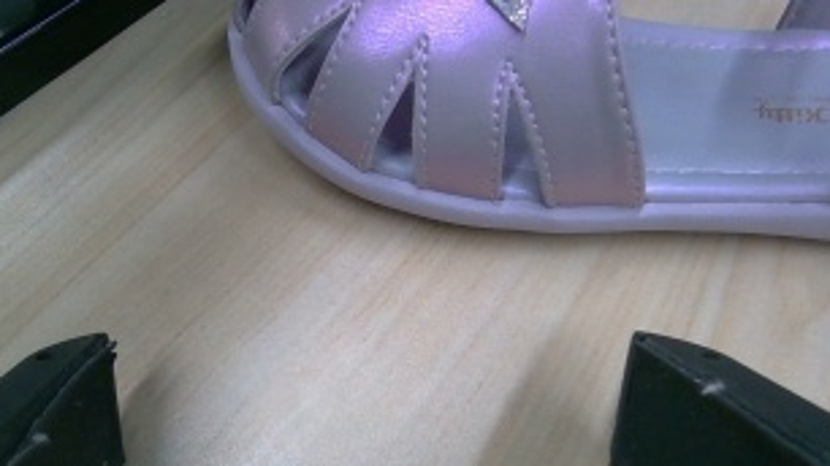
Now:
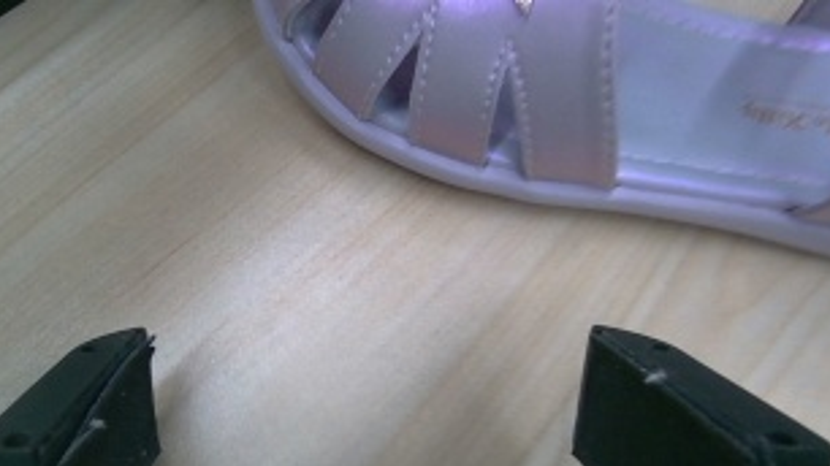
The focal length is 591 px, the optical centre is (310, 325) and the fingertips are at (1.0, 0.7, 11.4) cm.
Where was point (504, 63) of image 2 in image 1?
[507, 86]
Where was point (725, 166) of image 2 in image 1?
[755, 168]
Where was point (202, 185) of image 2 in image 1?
[202, 262]
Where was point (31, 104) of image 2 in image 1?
[19, 204]
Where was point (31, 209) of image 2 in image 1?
[22, 310]
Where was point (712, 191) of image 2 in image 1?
[749, 193]
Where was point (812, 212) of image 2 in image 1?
out of view
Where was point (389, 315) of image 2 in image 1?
[424, 373]
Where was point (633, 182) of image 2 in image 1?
[662, 196]
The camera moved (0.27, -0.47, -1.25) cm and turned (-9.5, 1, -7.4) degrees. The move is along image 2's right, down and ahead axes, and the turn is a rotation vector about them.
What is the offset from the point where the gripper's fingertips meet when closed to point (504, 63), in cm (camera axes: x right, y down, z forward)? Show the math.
In image 1: (507, 86)
Lens distortion: small
With the camera's turn undone = (507, 86) rotated by (9.5, -1, 7.4) degrees = (549, -5)
Shift in y = -5 − 63 = -68 px
Pixels from centre = -5 − 325 = -330 px
Depth = (focal length × move down − pixels from centre × move ahead) ÷ shift = (591 × (-0.47) − (-330) × (-1.25)) ÷ (-68) = (-277.77 − 412.5) ÷ (-68) = -690.27 ÷ (-68) = 10.2 cm
Right of the camera = (x − centre x) × depth ÷ focal length = (504 − 310) × 10.2 ÷ 591 = 3.3 cm
Down from the camera = (y − centre y) × depth ÷ focal length = (63 − 325) × 10.2 ÷ 591 = -4.5 cm
Offset = (right, down, depth) − fingertips = (3.3, -4.5, 10.2) − (1.0, 0.7, 11.4) = (2.3, -5.2, -1.2) cm
Would the fingertips close on that exact spot? no
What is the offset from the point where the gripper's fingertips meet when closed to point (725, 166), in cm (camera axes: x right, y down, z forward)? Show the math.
In image 1: (755, 168)
Lens distortion: small
With the camera's turn undone = (755, 168) rotated by (9.5, -1, 7.4) degrees = (785, 123)
Shift in x = 785 − 725 = 60 px
Pixels from centre = 785 − 310 = 475 px
Depth = (focal length × move right − pixels from centre × move ahead) ÷ shift = (591 × 0.27 − 475 × (-1.25)) ÷ 60 = (159.57 − (-593.75)) ÷ 60 = 753.32 ÷ 60 = 12.6 cm
Right of the camera ≈ 9.0 cm
Down from the camera ≈ -3.4 cm
Offset = (right, down, depth) − fingertips = (9.0, -3.4, 12.6) − (1.0, 0.7, 11.4) = (8.0, -4.1, 1.2) cm
Would the fingertips close on that exact spot? no
